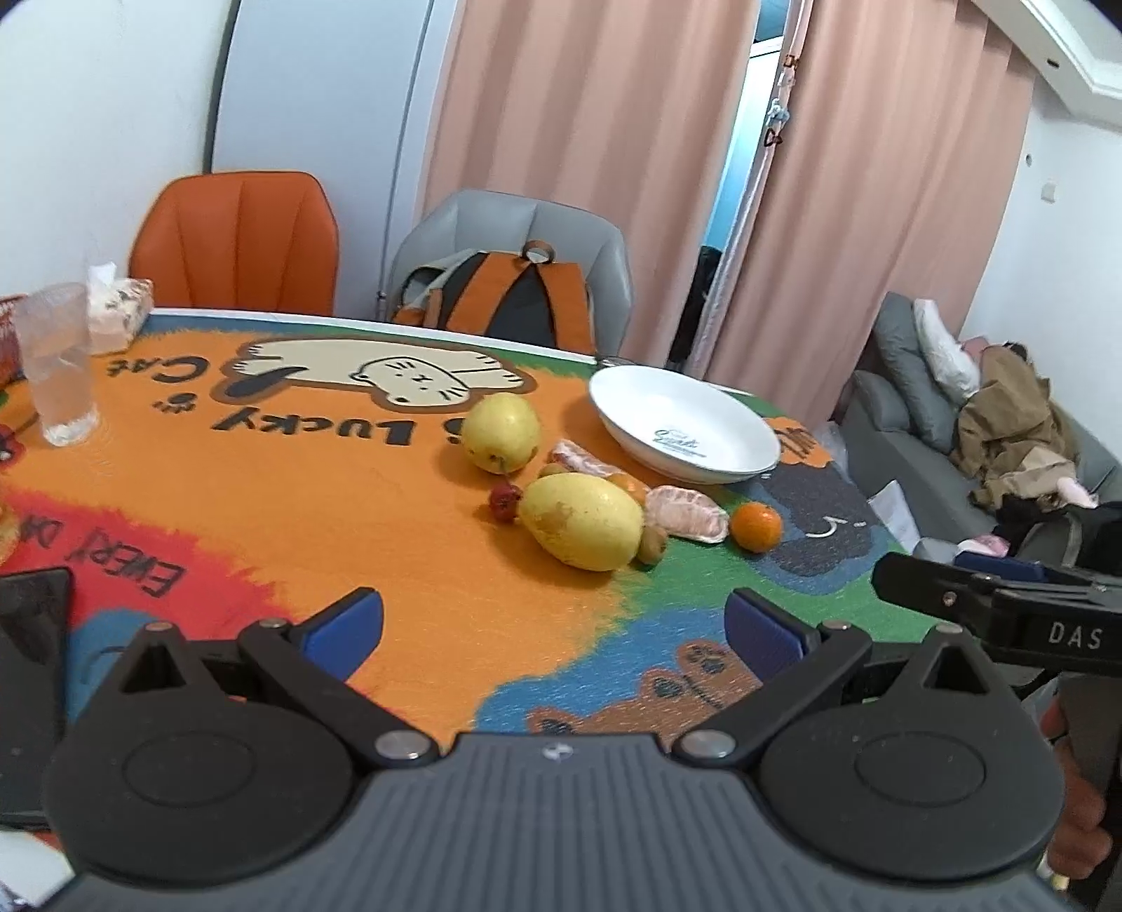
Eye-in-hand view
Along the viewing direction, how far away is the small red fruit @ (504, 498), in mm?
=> About 361 millimetres from the camera.
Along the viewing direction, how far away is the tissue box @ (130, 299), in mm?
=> About 447 millimetres from the camera.
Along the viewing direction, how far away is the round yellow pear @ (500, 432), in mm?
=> About 381 millimetres from the camera.
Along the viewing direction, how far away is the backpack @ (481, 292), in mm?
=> About 868 millimetres from the camera.
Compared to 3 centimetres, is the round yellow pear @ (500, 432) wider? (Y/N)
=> Y
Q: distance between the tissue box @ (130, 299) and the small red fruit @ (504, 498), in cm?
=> Around 53.5 centimetres.
